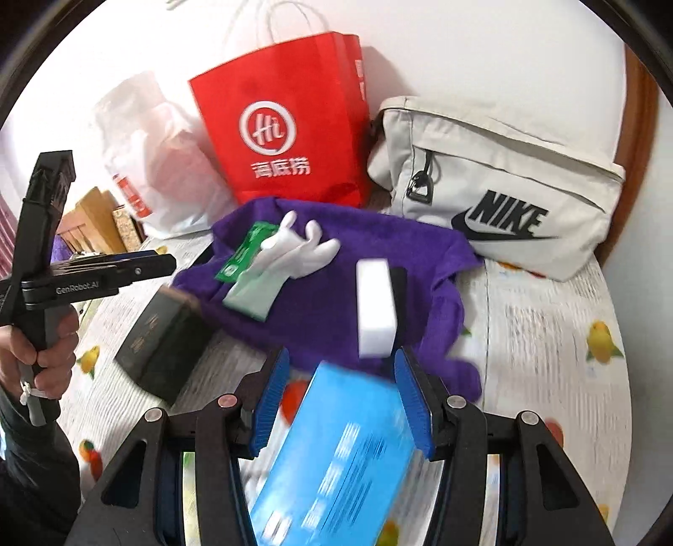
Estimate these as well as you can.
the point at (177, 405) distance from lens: 23.1 centimeters
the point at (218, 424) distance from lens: 6.3 centimeters
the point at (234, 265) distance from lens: 34.1 centimeters
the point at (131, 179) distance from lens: 29.5 centimeters
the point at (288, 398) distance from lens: 23.0 centimeters
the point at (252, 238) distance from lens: 37.5 centimeters
